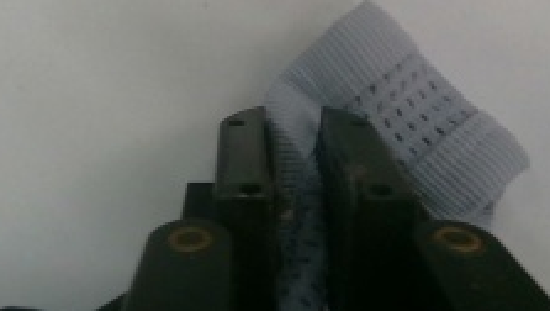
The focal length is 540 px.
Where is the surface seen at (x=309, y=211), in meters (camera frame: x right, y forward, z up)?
(0.006, 0.091, -0.009)

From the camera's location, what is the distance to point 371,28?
0.323 ft

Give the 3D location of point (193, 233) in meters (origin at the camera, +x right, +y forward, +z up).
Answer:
(-0.011, 0.071, -0.010)

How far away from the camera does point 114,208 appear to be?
108mm

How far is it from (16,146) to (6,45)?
2.4 cm

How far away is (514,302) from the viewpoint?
0.061 metres

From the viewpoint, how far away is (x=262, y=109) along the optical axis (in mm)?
104

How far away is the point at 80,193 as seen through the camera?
0.108 m

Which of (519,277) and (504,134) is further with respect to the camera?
(504,134)

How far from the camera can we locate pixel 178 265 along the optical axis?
0.065 meters

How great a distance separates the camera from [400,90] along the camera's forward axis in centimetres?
9.8

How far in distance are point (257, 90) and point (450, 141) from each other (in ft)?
0.128

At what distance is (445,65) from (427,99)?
0.034m

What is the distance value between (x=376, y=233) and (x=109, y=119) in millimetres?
65

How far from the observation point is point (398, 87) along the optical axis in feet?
0.322

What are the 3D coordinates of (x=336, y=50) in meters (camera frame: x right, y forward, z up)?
(0.011, 0.099, 0.019)

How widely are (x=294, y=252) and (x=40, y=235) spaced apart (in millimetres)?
52

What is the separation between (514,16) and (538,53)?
11mm

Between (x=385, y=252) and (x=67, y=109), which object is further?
(x=67, y=109)

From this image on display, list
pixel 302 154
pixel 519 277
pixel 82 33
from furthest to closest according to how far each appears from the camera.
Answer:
pixel 82 33 > pixel 302 154 > pixel 519 277

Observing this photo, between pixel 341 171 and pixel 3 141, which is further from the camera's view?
pixel 3 141

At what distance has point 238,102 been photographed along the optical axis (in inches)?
4.62

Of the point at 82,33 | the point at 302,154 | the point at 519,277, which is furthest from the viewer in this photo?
the point at 82,33
